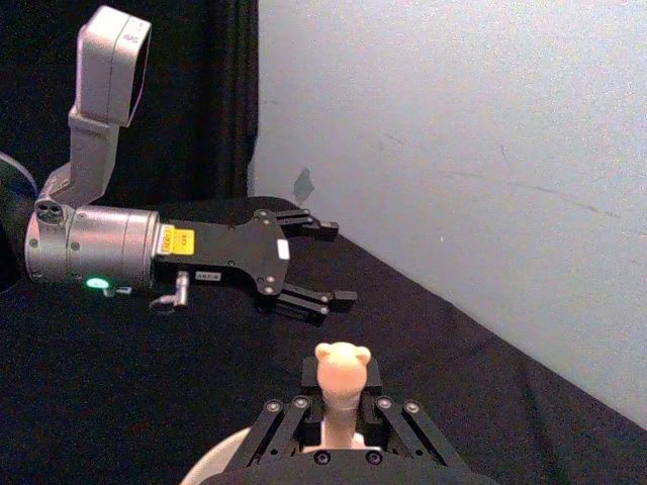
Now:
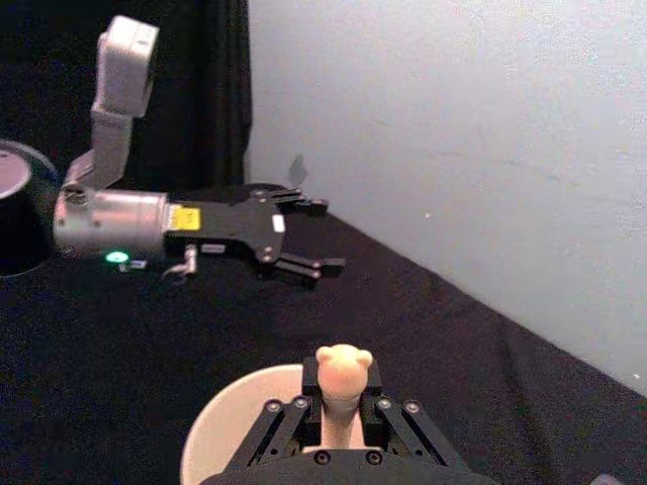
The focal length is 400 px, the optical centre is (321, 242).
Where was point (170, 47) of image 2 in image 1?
[175, 54]
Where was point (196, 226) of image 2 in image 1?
[190, 251]
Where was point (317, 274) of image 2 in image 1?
[325, 309]
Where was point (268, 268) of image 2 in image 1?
[270, 301]
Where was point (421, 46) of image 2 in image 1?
[440, 60]
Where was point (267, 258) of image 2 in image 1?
[269, 289]
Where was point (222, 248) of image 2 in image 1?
[219, 276]
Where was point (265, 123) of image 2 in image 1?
[270, 135]
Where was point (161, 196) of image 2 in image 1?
[151, 215]
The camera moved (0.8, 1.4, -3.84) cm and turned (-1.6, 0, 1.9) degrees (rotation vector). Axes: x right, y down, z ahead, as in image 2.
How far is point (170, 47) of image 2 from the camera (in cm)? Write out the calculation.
Same point in image 1: (175, 54)
Lens distortion: small
With the camera's turn undone = (175, 54) rotated by (1.6, 0, -1.9) degrees = (167, 45)
Parallax in x = 167 - 170 = -3 px, too small to triangulate
Estimated depth ≈ 81.5 cm
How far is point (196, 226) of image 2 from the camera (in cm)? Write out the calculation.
Same point in image 1: (190, 251)
Lens distortion: small
With the camera's turn undone = (190, 251) rotated by (1.6, 0, -1.9) degrees = (190, 244)
Parallax in y = 244 - 226 = 18 px
Pixels from centre = 244 - 242 = 2 px
Depth = (focal length * move down - pixels from centre * move ahead) / parallax = (400 * 1.4 - 2 * (-3.84)) / 18 = (560 - (-7.68)) / 18 = 567.68 / 18 = 31.5 cm
